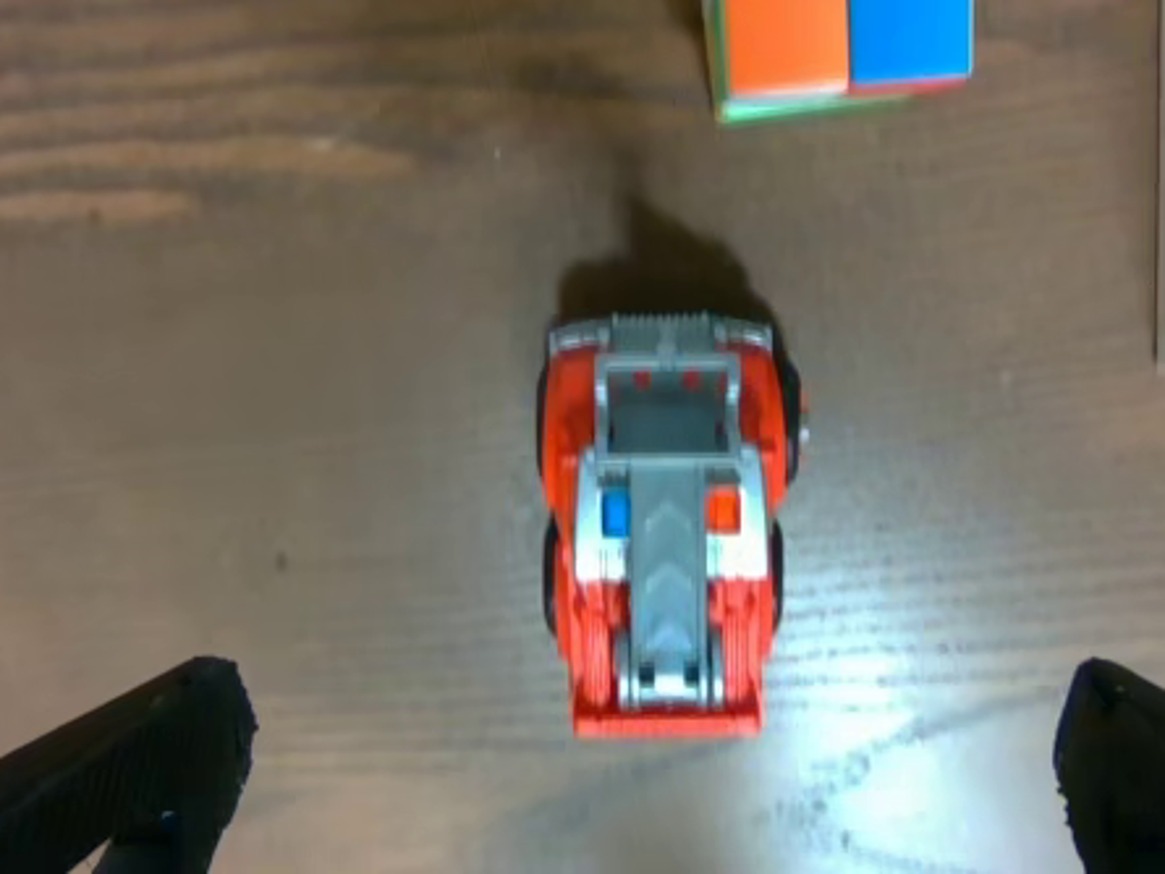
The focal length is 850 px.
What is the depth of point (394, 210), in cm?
22.7
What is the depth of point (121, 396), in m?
0.240
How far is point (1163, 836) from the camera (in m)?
0.073
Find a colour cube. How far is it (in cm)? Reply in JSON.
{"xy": [836, 9], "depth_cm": 16.7}
